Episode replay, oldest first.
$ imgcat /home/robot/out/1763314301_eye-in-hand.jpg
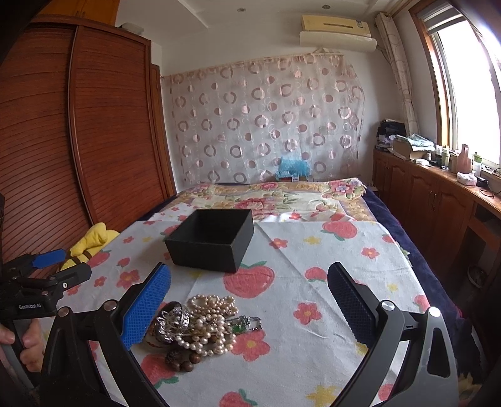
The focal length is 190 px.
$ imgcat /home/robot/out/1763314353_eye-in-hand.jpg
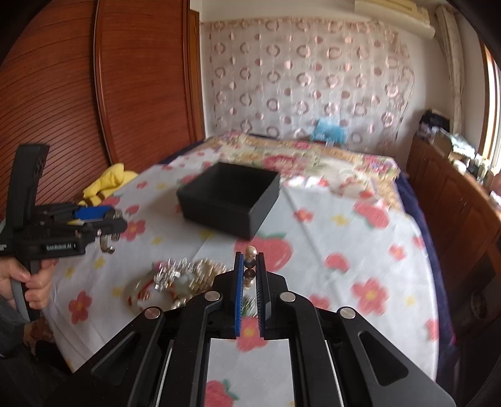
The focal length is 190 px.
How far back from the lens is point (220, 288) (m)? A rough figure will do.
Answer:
0.1
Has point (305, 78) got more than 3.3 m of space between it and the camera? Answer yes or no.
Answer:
No
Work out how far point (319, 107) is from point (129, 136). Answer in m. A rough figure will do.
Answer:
1.8
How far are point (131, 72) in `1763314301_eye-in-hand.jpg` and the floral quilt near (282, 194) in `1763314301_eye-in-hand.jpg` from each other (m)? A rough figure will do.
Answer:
1.4
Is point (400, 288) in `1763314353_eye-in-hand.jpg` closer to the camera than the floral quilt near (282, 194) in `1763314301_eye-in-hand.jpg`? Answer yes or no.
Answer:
Yes
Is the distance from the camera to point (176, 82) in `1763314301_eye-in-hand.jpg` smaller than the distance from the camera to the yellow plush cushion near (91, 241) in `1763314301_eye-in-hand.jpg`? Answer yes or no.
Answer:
No
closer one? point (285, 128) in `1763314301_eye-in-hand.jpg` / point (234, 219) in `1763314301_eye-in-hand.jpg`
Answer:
point (234, 219) in `1763314301_eye-in-hand.jpg`
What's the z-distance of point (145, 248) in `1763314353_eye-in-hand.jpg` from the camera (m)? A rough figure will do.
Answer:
0.3
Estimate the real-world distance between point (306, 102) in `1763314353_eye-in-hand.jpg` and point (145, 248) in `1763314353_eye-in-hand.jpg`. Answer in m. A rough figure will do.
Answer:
2.1
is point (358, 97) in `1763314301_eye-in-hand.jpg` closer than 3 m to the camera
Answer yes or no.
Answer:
Yes
